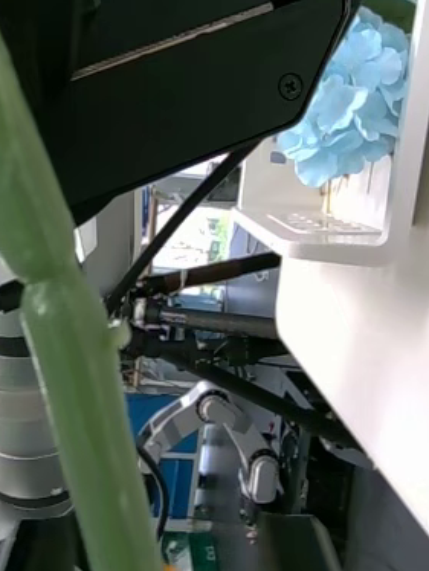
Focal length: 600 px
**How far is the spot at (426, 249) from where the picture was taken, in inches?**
Judging by eye, the spot at (426, 249) is 21.3 inches from the camera.

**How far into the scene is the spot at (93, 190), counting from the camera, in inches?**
Along the camera's viewing axis, the spot at (93, 190) is 3.9 inches out.

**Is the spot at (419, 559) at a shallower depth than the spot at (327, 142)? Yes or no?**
No

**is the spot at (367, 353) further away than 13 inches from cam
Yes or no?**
Yes

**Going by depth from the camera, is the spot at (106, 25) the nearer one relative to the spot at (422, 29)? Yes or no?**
Yes

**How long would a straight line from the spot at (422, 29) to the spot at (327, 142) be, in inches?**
Straight-line distance, the spot at (422, 29) to the spot at (327, 142): 4.5 inches.

